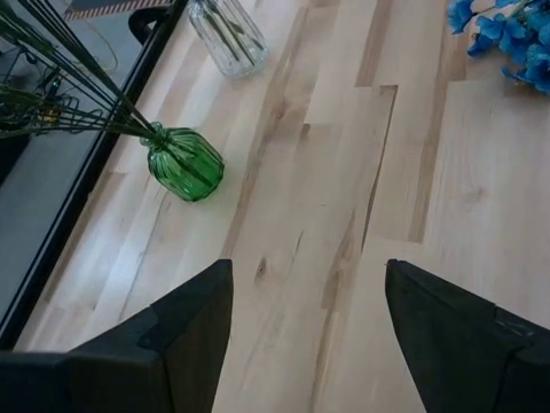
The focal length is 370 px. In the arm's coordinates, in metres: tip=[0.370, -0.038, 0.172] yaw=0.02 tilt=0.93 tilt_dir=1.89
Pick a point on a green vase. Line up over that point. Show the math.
Green vase: at (186, 161)
Where the gripper would land: (390, 359)
Gap right in the picture ≈ -0.161 m
Gap up in the picture ≈ 0.185 m
Picture right, in the arm's axes = (cos(yaw), sin(yaw)) = (cos(0.02), sin(0.02)) = (1.000, 0.020)
Picture up, in the arm's axes = (-sin(yaw), cos(yaw)) = (-0.020, 1.000)
Move = gap right * picture right + gap up * picture up = -0.161 * (1.000, 0.020) + 0.185 * (-0.020, 1.000) = (-0.165, 0.182) m
Target = tip + move = (0.370, -0.038) + (-0.165, 0.182) = (0.205, 0.144) m
Distance to move = sqrt((-0.165)^2 + 0.182^2) = 0.246 m
Lined up to begin with (within 0.02 m)? 0.246 >= 0.02, so no
